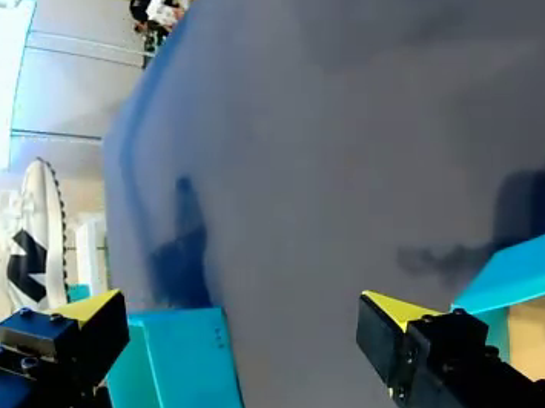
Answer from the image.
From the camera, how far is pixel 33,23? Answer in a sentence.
Its depth is about 1.869 m.

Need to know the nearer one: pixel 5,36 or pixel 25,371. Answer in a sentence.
Pretty sure it's pixel 25,371.

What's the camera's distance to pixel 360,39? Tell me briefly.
Looks like 0.326 m.

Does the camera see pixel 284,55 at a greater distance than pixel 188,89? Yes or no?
no

